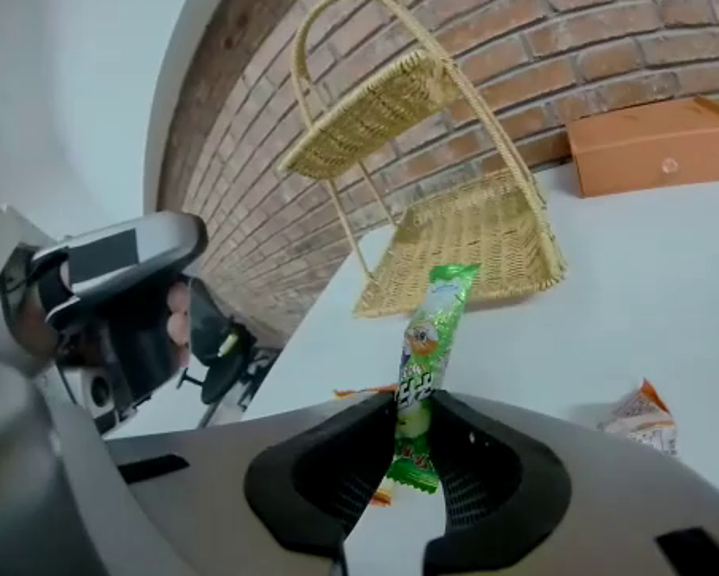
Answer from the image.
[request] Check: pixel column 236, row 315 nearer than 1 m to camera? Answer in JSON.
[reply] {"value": false}
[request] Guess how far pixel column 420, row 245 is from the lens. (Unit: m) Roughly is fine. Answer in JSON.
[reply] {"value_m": 0.37}
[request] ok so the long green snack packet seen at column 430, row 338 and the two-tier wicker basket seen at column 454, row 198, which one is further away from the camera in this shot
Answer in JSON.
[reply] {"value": "two-tier wicker basket"}
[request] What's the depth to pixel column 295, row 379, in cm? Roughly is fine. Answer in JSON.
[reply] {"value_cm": 37}
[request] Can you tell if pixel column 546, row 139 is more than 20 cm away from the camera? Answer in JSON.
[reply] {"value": true}
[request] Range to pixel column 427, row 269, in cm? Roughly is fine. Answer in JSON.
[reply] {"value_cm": 31}
